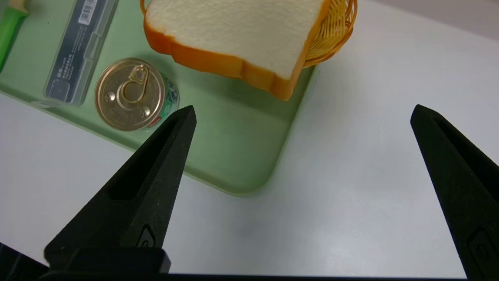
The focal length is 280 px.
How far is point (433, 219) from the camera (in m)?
0.25
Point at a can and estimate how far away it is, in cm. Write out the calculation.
Pixel: (136, 93)
Opposite edges: (110, 126), (157, 70)
Size in pixels = √((157 - 110)² + (126 - 70)²) = 73 px
Physical size ≈ 6.5 cm
Depth = focal length × physical size / size in pixels = 280 × 6.5 / 73 = 24.9 cm
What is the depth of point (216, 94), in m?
0.28
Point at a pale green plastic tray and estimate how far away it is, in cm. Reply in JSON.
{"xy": [244, 117], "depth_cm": 27.4}
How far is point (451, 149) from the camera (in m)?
0.09
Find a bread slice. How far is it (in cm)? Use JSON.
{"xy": [232, 23], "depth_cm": 21.0}
